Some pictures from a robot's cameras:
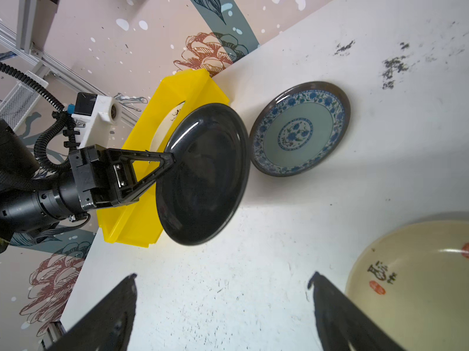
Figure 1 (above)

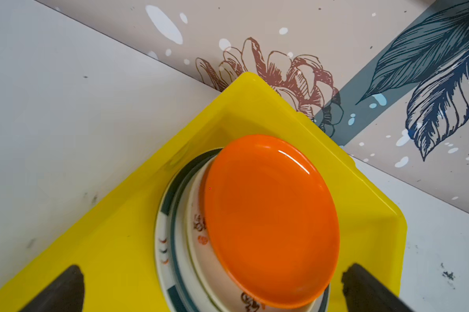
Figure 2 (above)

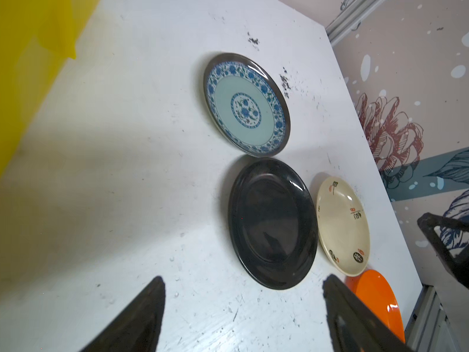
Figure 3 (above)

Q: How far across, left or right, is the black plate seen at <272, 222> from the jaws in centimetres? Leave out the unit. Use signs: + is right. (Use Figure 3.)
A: +3.7
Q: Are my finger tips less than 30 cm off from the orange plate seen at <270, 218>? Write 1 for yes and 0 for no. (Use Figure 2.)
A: 1
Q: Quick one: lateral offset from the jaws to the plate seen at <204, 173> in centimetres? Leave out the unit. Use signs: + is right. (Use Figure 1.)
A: -2.7
